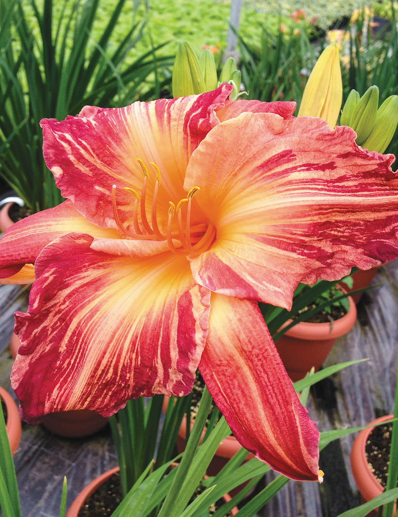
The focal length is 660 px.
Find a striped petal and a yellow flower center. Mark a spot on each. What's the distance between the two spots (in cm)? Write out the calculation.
Striped petal: at (106, 330), depth ≈ 22.4 cm
Yellow flower center: at (152, 230), depth ≈ 24.3 cm
Gap across the image ≈ 3.8 cm
Depth gap = 24.3 - 22.4 = 1.9 cm
Distance = sqrt(gap across the image^2 + depth gap^2) = sqrt(3.8^2 + 1.9^2) = 4.2 cm
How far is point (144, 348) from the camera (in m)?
0.222
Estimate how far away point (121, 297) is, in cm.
22.9
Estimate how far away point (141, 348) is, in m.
0.222
